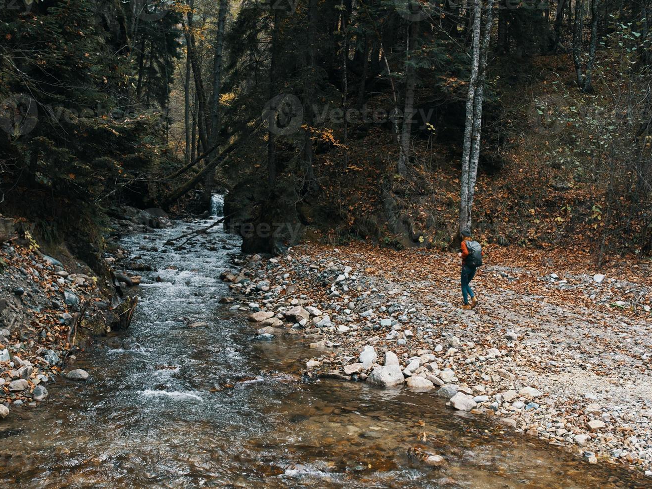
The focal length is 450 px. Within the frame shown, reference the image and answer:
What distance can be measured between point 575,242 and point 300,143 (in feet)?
36.0

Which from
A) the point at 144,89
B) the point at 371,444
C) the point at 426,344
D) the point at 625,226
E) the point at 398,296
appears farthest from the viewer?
the point at 144,89

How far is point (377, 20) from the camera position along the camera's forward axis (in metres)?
17.5

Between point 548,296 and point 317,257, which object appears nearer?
point 548,296

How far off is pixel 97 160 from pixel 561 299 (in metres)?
11.4

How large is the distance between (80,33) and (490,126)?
592 inches

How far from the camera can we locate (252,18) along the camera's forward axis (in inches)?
693

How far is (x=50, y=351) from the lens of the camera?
756 cm

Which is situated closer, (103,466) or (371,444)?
(103,466)

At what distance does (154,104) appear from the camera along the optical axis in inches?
717

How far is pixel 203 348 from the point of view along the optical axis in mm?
9309

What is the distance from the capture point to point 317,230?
17.5 meters

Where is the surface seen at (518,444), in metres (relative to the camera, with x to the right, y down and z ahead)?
(2.56, 2.67, 6.07)

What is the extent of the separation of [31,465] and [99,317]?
5.08 metres

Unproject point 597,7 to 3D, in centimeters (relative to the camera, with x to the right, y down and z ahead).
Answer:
(1363, -1190, 2290)

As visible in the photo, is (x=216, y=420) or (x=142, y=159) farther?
(x=142, y=159)

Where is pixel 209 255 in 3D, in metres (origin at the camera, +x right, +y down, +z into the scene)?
(-4.70, 0.43, 18.11)

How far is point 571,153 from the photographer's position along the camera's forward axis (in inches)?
651

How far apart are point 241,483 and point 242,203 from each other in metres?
14.3

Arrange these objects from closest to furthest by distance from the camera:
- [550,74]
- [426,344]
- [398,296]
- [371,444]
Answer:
[371,444] < [426,344] < [398,296] < [550,74]

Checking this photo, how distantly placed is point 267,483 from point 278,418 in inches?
60.5

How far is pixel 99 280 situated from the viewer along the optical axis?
10663 mm

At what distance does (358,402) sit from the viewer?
7.22 meters
